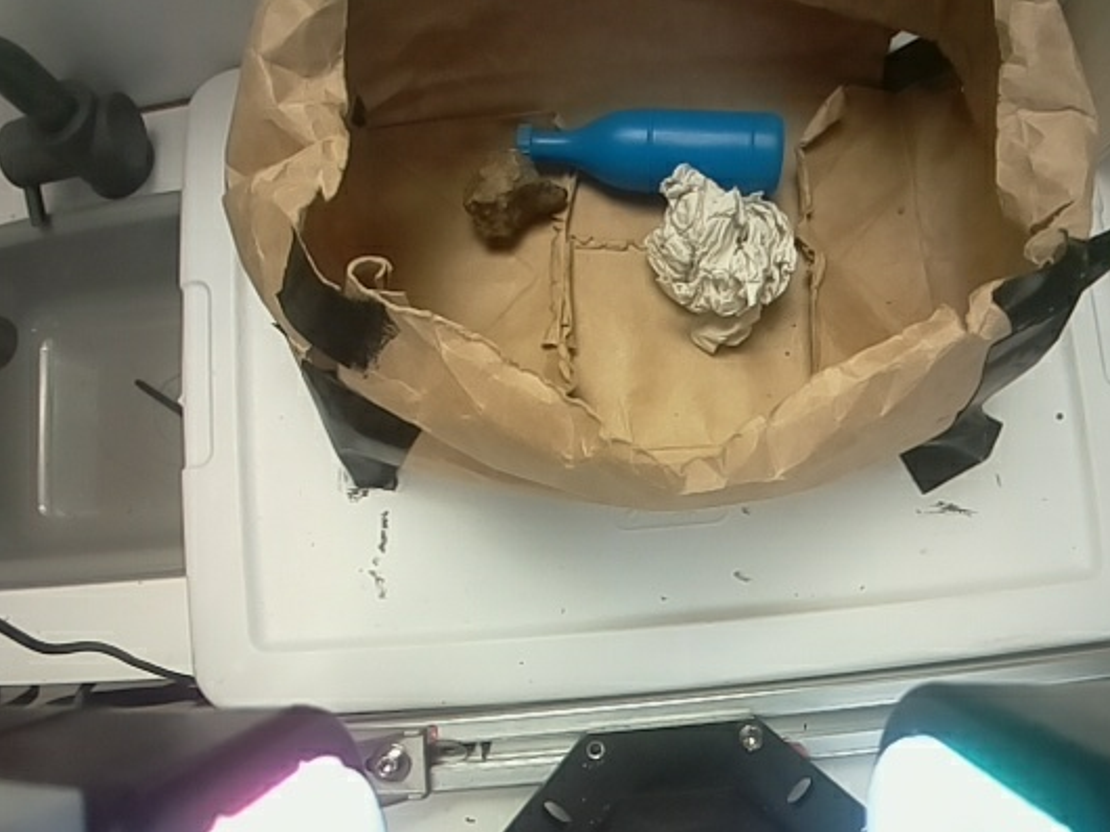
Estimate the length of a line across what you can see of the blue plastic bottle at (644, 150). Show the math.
Physical size ≈ 10.6 cm
Endpoints: (520, 150), (782, 150)
Apparent size = 782 - 520 = 262 px
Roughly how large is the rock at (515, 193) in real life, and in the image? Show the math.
Physical size ≈ 3.2 cm
Endpoints: (478, 231), (535, 173)
Apparent size = √((535 - 478)² + (231 - 173)²) = 81 px
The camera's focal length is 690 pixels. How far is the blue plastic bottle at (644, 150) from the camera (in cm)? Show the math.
Distance from the camera = focal length · physical size / apparent size = 690 · 10.6 / 262 = 27.9 cm
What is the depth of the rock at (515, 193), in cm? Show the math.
Distance from the camera = focal length · physical size / apparent size = 690 · 3.2 / 81 = 27.3 cm
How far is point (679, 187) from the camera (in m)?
0.257
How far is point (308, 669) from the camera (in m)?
0.282
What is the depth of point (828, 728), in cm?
27.5
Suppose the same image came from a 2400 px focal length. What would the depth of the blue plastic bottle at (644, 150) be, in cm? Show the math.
Distance from the camera = focal length · physical size / apparent size = 2400 · 10.6 / 262 = 97.1 cm
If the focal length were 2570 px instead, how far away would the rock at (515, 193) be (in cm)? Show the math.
Distance from the camera = focal length · physical size / apparent size = 2570 · 3.2 / 81 = 101.5 cm
